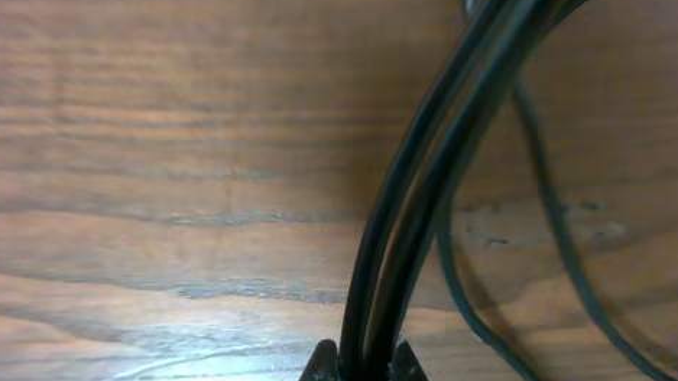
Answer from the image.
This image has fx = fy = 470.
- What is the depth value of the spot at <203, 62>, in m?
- 0.175 m, roughly.
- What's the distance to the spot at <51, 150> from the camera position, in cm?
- Depth: 17.2 cm.
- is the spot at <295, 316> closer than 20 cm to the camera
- Yes
